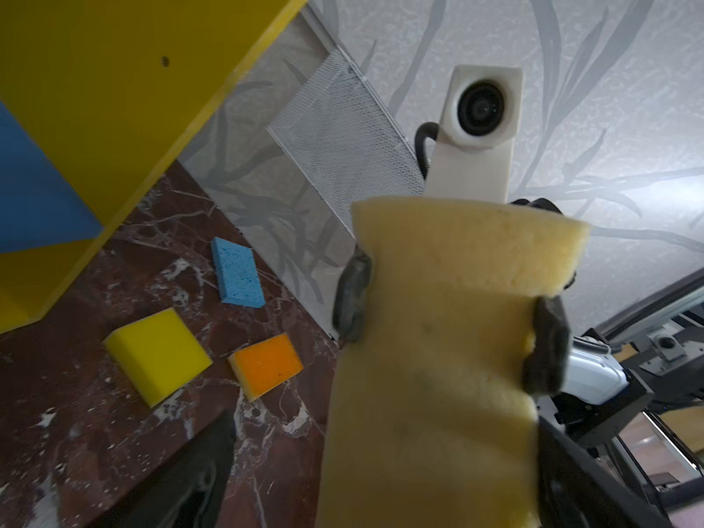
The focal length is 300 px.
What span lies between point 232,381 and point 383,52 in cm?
59.5

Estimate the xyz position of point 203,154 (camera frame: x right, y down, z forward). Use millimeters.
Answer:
(-323, -226, 687)

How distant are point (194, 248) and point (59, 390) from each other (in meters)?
0.26

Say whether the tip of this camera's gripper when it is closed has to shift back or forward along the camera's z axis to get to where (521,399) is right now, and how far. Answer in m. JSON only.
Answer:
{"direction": "back", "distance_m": 0.018}

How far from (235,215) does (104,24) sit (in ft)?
1.69

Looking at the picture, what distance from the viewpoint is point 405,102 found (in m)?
0.58

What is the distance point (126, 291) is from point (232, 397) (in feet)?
0.60

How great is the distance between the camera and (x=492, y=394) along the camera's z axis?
0.245ft

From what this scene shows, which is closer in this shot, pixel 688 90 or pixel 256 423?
pixel 256 423

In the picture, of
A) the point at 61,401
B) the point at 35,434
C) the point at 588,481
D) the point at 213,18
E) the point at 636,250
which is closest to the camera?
the point at 588,481

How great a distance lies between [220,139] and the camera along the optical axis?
0.67 m

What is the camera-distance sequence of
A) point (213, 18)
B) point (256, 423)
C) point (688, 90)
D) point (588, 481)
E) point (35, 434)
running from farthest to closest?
point (688, 90), point (256, 423), point (35, 434), point (213, 18), point (588, 481)

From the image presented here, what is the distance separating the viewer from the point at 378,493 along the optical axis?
3.07 inches

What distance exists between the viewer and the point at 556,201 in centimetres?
57.7

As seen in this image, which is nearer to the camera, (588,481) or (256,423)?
(588,481)

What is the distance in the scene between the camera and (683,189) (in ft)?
1.73

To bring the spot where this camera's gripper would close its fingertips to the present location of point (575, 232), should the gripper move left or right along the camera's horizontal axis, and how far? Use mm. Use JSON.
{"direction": "right", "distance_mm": 50}

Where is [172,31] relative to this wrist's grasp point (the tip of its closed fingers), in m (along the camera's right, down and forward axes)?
(-0.123, -0.192, 0.109)

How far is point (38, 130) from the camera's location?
0.804 ft

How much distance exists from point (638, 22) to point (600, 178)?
244 mm

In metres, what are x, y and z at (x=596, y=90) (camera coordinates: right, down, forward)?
(0.455, -0.300, 0.508)

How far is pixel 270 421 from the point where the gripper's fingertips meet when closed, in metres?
0.41

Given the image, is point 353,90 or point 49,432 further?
point 353,90

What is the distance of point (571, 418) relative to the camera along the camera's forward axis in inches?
14.41

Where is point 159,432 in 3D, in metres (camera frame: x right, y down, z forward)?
(-0.205, 0.169, 0.338)

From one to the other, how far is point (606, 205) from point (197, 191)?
2.704 ft

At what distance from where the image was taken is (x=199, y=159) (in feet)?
2.27
